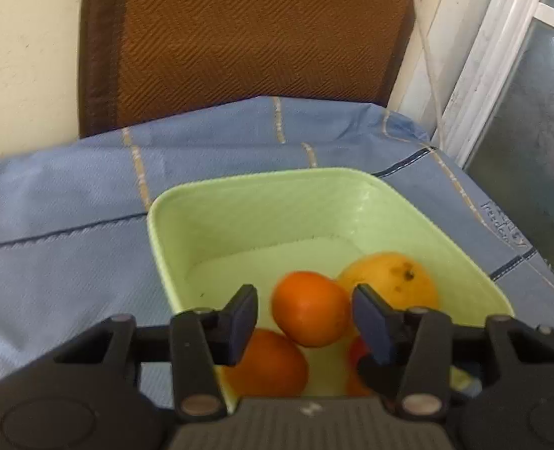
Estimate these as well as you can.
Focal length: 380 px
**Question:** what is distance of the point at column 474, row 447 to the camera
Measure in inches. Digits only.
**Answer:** 1.8

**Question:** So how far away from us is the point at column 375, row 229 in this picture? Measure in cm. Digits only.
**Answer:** 27.0

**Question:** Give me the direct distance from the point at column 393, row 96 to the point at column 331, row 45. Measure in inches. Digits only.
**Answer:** 6.1

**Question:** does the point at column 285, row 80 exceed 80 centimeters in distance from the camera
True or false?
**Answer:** false

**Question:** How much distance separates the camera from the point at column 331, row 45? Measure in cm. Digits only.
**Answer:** 36.5

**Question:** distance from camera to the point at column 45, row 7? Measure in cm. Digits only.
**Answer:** 21.8

